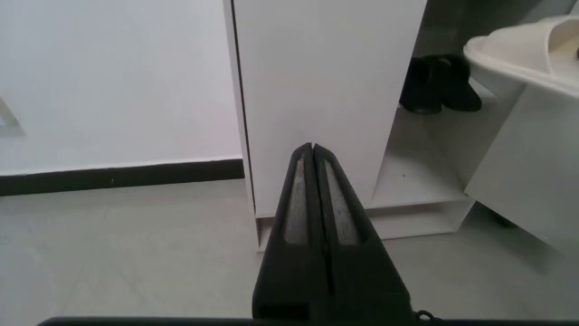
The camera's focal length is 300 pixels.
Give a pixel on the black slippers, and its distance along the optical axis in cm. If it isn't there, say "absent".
(441, 83), 52.0 centimetres
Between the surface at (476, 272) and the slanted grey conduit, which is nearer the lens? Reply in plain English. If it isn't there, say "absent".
absent
